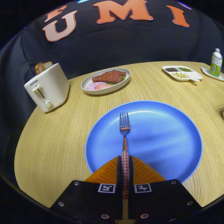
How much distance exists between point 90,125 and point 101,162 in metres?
0.112

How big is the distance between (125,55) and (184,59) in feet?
1.421

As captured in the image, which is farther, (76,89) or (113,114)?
(76,89)

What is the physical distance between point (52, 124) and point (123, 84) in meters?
0.271

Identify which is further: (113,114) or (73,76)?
(73,76)

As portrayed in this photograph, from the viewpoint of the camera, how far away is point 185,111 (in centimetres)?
19.2

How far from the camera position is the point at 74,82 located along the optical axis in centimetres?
50.8

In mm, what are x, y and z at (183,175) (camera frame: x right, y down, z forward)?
(100, 107, 91)

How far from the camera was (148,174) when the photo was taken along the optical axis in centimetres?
8.3

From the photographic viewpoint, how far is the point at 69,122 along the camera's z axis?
0.269 metres

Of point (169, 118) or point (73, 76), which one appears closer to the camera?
point (169, 118)

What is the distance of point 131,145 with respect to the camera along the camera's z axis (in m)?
0.167

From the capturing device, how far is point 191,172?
84 mm

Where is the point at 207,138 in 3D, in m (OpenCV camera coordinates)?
(0.183, 0.059, 0.127)

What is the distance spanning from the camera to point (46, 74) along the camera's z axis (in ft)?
0.864

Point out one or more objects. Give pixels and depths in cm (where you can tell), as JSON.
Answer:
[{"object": "small white saucer", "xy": [221, 77]}, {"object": "divided white tray", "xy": [182, 73], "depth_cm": 29.8}, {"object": "green-labelled bottle", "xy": [216, 62]}, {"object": "cream toaster", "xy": [47, 87], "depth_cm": 29.0}, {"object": "wooden table", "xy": [54, 143], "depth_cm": 22.4}, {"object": "fork", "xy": [124, 136], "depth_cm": 17.8}]

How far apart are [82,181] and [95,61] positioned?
680 mm

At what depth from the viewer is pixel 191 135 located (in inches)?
5.37
